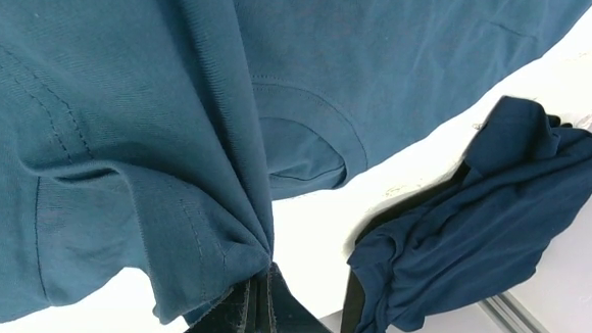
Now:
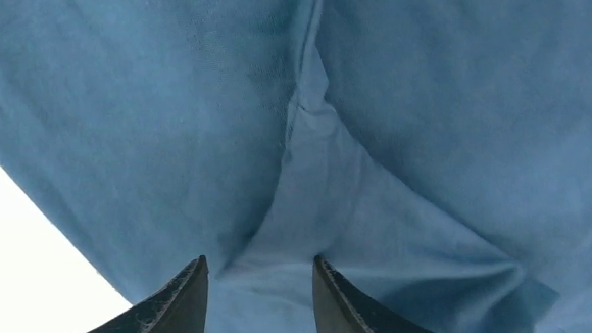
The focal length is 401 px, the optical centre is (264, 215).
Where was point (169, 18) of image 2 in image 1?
out of view
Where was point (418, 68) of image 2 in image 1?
out of view
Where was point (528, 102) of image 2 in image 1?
out of view
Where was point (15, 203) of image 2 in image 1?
out of view
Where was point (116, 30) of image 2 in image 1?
out of view
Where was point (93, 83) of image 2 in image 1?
out of view
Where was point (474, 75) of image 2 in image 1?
out of view
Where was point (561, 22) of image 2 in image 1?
out of view
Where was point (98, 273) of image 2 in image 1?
out of view
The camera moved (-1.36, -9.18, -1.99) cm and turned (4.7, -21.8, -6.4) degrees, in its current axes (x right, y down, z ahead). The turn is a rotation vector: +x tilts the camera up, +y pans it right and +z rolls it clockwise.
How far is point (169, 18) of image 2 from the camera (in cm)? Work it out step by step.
In image 1: out of view, so can't triangulate
Depth by eye ≈ 11.4 cm
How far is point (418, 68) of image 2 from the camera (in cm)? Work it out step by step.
In image 1: out of view, so can't triangulate
Depth by eye ≈ 12.9 cm
